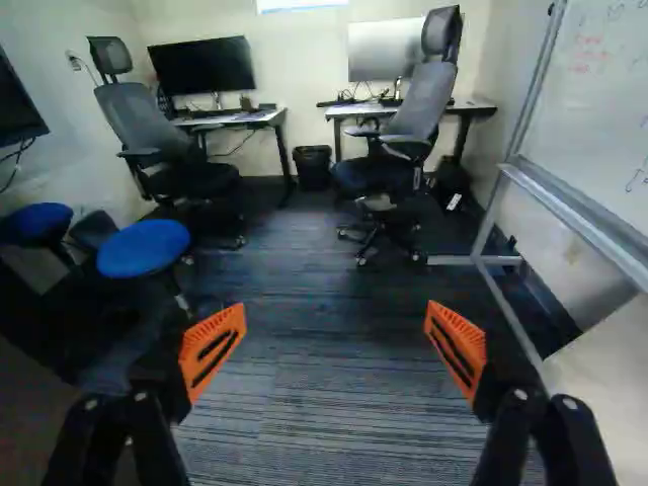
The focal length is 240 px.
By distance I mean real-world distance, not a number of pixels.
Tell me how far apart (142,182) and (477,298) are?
6.509 ft

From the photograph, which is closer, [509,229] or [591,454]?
[591,454]

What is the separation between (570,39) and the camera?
73.2cm

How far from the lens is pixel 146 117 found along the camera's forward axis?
1.459 metres

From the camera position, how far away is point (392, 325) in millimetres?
1199

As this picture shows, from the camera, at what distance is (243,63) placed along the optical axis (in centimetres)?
187.9

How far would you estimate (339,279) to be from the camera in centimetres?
146.4

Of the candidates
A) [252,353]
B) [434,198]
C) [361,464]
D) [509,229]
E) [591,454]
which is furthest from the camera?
[434,198]

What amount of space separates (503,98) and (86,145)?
282.2 centimetres

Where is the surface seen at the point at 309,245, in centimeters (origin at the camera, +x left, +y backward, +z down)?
(17.2, -175.7, -6.0)

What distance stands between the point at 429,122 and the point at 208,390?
1578mm

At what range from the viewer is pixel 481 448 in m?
0.807

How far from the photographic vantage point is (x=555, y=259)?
1.156 m

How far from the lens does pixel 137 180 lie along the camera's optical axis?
138.5 cm

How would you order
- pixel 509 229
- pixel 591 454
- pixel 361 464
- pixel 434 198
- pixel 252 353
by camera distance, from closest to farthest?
pixel 591 454, pixel 361 464, pixel 252 353, pixel 509 229, pixel 434 198

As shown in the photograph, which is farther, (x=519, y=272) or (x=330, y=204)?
(x=330, y=204)

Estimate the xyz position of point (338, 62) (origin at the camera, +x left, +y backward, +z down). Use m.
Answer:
(-0.047, -1.967, -1.571)

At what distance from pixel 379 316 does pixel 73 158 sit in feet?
7.055

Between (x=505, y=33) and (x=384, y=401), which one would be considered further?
(x=505, y=33)

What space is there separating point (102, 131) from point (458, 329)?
2.511m

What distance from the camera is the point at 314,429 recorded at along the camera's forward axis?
0.881m

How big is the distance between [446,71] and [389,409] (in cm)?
148.9

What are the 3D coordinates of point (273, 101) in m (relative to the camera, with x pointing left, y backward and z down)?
(0.537, -2.192, -1.384)
